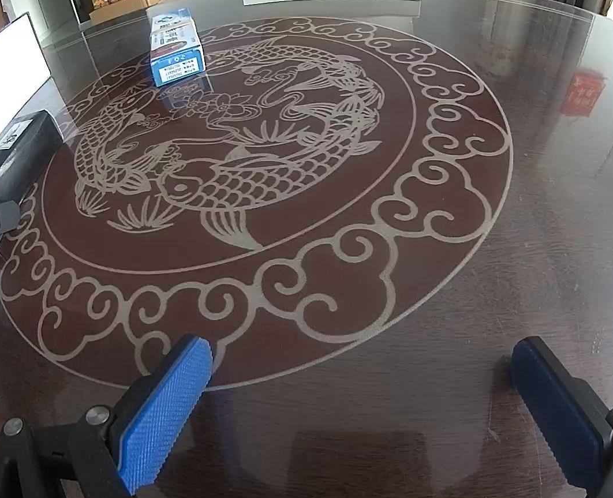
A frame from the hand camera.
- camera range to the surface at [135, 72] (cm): 27
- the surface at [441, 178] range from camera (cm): 15
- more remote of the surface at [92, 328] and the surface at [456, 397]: surface at [92, 328]
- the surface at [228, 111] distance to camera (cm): 20
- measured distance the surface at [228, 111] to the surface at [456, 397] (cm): 19
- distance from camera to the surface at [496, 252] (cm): 13
